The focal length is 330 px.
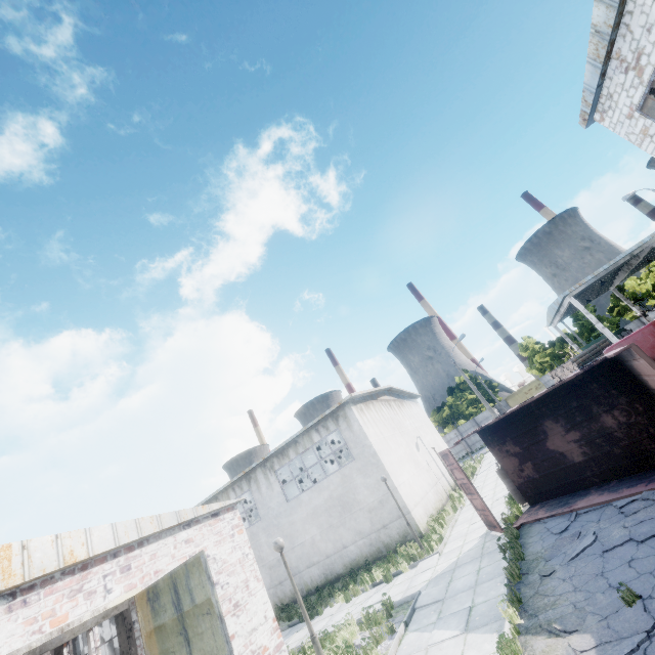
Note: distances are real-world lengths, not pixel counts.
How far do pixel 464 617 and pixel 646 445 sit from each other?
22.2 feet

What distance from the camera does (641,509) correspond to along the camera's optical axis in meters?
7.64

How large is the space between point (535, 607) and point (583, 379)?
6.40 m

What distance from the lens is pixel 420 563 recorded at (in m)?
12.9

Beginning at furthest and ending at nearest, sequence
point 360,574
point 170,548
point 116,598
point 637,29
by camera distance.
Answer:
point 360,574
point 637,29
point 170,548
point 116,598

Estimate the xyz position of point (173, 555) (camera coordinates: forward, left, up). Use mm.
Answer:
(8328, 3917, -5791)

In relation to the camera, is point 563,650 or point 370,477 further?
point 370,477

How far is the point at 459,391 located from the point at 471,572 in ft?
152

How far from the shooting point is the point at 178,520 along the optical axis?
28.6 ft

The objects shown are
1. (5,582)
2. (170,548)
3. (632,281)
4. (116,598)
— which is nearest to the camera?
(5,582)

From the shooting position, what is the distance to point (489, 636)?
6504mm

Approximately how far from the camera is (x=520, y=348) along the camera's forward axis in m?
64.1

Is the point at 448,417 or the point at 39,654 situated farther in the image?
the point at 448,417

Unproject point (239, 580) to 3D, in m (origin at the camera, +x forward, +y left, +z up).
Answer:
(9.22, 2.46, -7.13)

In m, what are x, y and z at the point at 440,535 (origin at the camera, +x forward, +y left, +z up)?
(14.27, -4.93, -9.07)

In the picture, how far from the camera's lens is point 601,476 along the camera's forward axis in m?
9.96

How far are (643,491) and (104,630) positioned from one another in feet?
125

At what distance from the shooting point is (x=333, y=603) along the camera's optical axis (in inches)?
559

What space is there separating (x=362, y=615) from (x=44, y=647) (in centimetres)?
933

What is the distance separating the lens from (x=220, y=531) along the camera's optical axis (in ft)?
31.8

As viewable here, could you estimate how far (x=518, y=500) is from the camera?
12898 millimetres

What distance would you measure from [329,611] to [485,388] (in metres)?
43.1

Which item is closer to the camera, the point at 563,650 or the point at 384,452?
the point at 563,650
